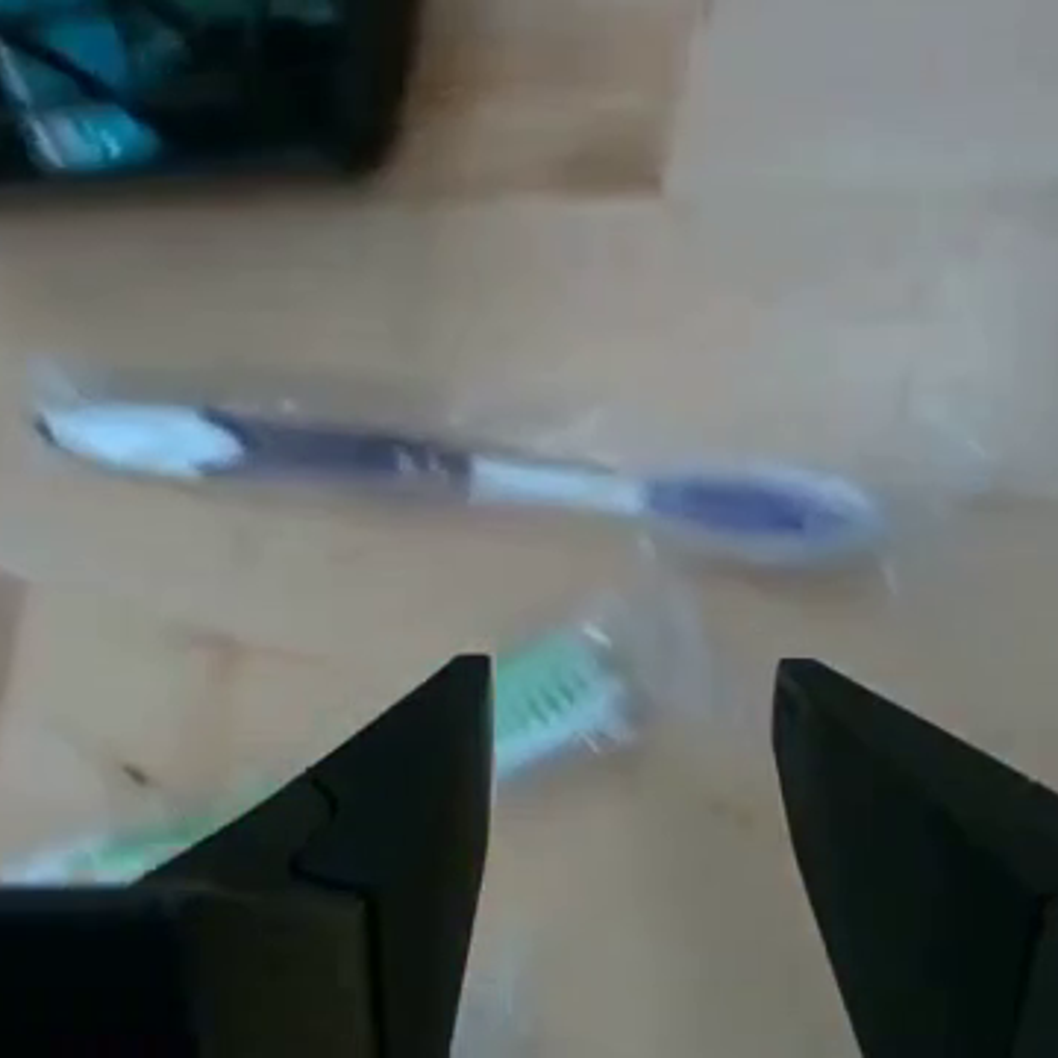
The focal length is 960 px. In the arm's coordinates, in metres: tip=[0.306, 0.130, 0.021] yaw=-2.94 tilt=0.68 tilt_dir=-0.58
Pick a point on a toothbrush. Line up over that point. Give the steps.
Toothbrush: pixel (774, 515)
Where the gripper would land: (738, 680)
Error right in the picture ≈ 0.006 m
Error up in the picture ≈ 0.024 m
Picture right, in the arm's axes = (cos(yaw), sin(yaw)) = (cos(-2.94), sin(-2.94)) = (-0.980, -0.200)
Picture up, in the arm's axes = (-sin(yaw), cos(yaw)) = (0.200, -0.980)
Move = error right * picture right + error up * picture up = 0.006 * (-0.980, -0.200) + 0.024 * (0.200, -0.980) = (-0.001, -0.025) m
New position = tip + move = (0.306, 0.130) + (-0.001, -0.025) = (0.305, 0.105) m
Distance to move = sqrt((-0.001)^2 + (-0.025)^2) = 0.025 m
Lined up before the move (within 0.02 m)? 0.025 >= 0.02, so no
